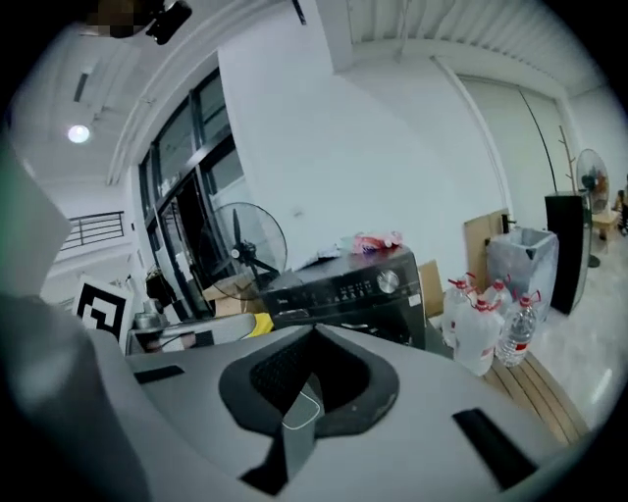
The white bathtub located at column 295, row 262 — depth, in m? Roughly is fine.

There isn't a white bathtub in this view.

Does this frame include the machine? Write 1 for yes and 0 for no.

1

